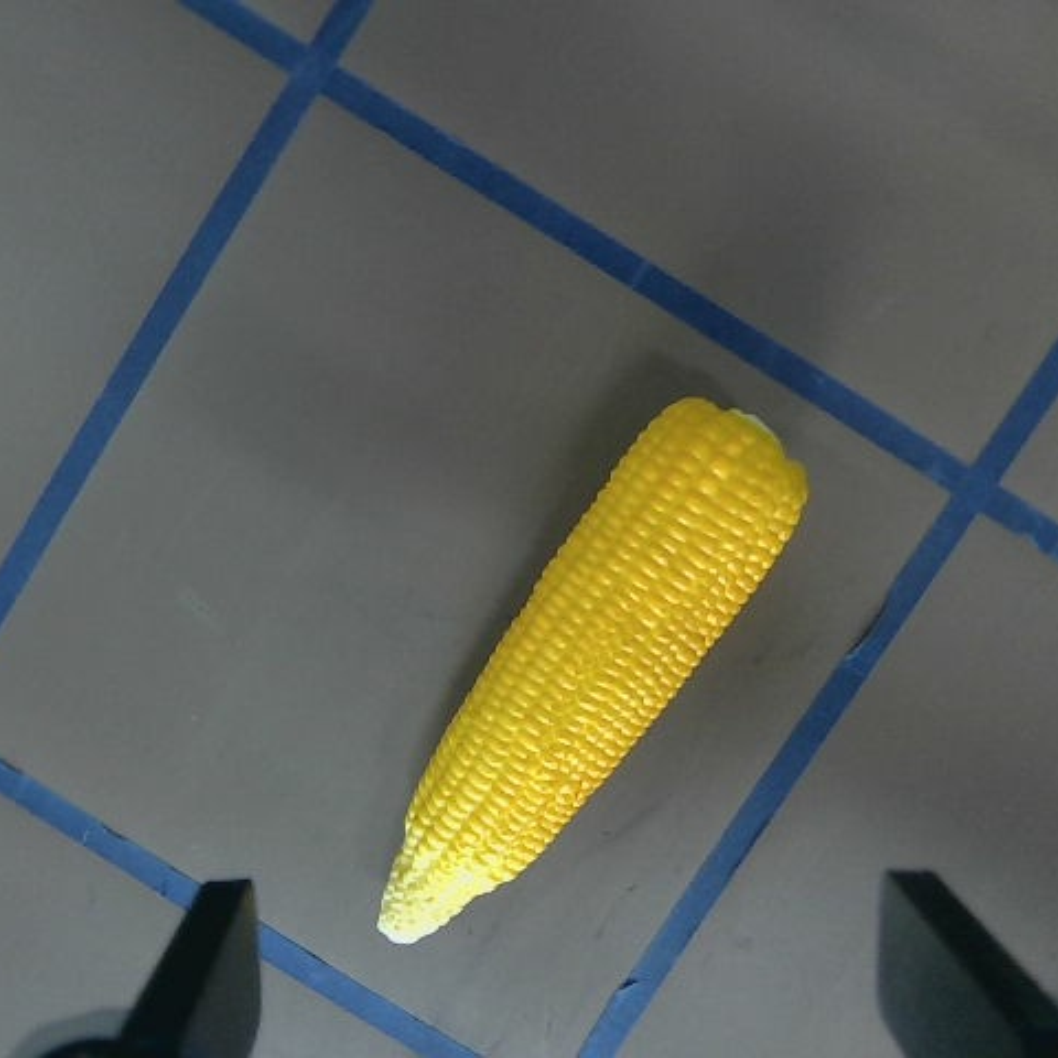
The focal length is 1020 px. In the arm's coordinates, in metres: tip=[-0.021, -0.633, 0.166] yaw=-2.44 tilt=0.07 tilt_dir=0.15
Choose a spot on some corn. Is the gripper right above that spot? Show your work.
Corn: pixel (691, 519)
Going straight down, the gripper lands at: (552, 717)
Gap right in the image ≈ 0.037 m
Gap up in the image ≈ 0.053 m
Image right, in the arm's axes = (cos(yaw), sin(yaw)) = (cos(-2.44), sin(-2.44)) = (-0.764, -0.645)
Image up, in the arm's axes = (-sin(yaw), cos(yaw)) = (0.645, -0.764)
Move = gap right × image right + gap up × image up = 0.037 × (-0.764, -0.645) + 0.053 × (0.645, -0.764) = (0.006, -0.064) m
Target = tip + move = (-0.021, -0.633) + (0.006, -0.064) = (-0.015, -0.697) m
Length of the move = √(0.006² + (-0.064)²) = 0.064 m
Lined up (within 0.02 m)? 0.064 ≥ 0.02, so no
